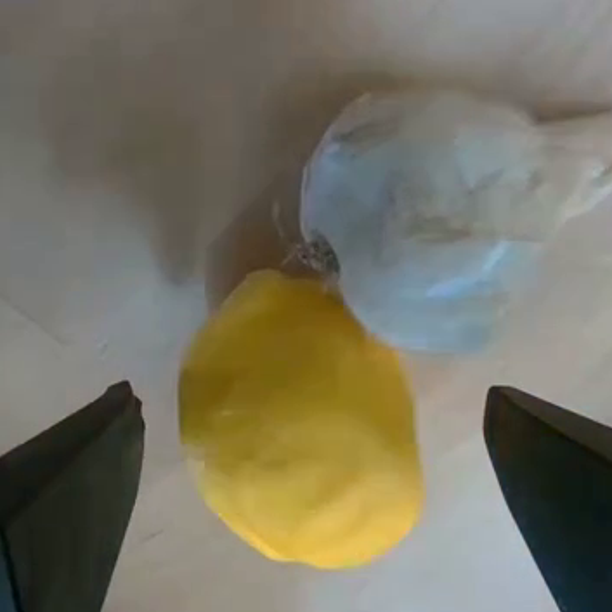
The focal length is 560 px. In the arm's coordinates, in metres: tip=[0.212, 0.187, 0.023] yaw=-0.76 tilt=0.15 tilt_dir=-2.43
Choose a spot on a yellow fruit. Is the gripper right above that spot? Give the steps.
Yellow fruit: at (297, 406)
Spot straight below the gripper: (317, 409)
Gap right in the picture ≈ -0.004 m
Gap up in the picture ≈ 0.007 m
Picture right, in the arm's axes = (cos(yaw), sin(yaw)) = (cos(-0.76), sin(-0.76)) = (0.725, -0.689)
Picture up, in the arm's axes = (-sin(yaw), cos(yaw)) = (0.689, 0.725)
Move = gap right × picture right + gap up × picture up = -0.004 × (0.725, -0.689) + 0.007 × (0.689, 0.725) = (0.002, 0.008) m
Goal = tip + move = (0.212, 0.187) + (0.002, 0.008) = (0.214, 0.195) m
Distance to move = √(0.002² + 0.008²) = 0.008 m
Lined up (within 0.02 m)? 0.008 < 0.02, so yes
